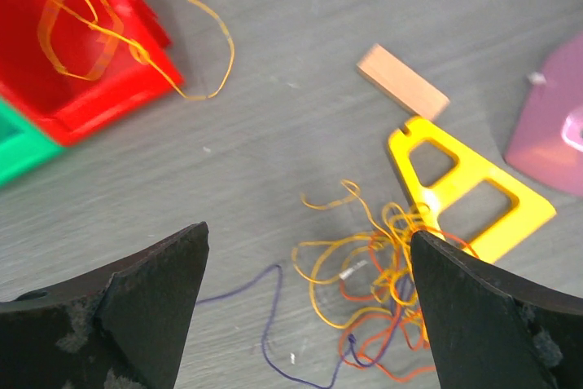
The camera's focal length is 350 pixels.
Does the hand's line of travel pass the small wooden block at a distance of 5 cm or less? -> no
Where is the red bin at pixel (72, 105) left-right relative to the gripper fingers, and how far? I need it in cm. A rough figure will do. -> left: 19 cm
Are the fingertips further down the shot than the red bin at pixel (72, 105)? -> yes
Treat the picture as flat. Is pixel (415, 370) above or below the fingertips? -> below
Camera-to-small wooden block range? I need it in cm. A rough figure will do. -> 29 cm
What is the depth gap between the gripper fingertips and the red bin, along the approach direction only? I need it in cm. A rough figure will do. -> 15 cm
